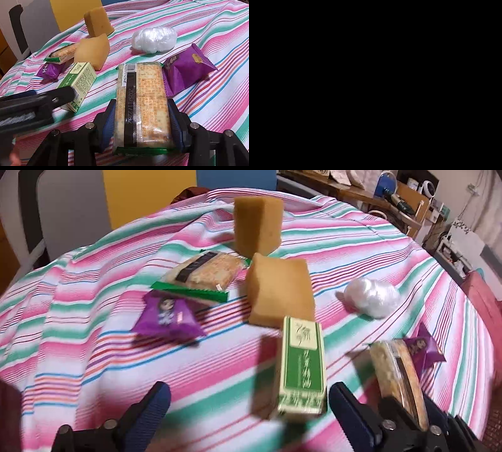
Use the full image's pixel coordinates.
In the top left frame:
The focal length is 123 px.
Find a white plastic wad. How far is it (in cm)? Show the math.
Position in the image: (154, 39)
Edge pixels: (131, 40), (177, 38)
Size in the image = sqrt((177 - 131)**2 + (40 - 38)**2) = 46 px
True size ~ 7.3 cm
Depth = focal length * true size / size in the image = 123 * 7.3 / 46 = 19.5 cm
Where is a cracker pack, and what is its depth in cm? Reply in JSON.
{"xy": [142, 105], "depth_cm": 10.4}
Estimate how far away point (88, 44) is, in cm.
21.1
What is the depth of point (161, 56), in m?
0.190
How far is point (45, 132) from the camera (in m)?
0.116
